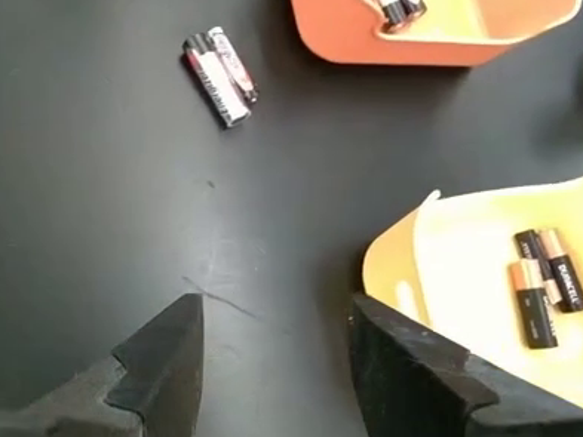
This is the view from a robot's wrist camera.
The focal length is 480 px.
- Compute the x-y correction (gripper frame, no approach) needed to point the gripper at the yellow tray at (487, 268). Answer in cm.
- Right 13.2 cm / down 5.3 cm.
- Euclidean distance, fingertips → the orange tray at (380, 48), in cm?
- 20.1 cm.
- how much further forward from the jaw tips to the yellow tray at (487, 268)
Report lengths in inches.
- 5.5 in.
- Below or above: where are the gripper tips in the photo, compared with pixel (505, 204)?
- Below.
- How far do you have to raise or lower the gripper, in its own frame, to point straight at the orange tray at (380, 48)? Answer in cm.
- Up 5.8 cm.
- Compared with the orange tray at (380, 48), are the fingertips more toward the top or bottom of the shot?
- Bottom.
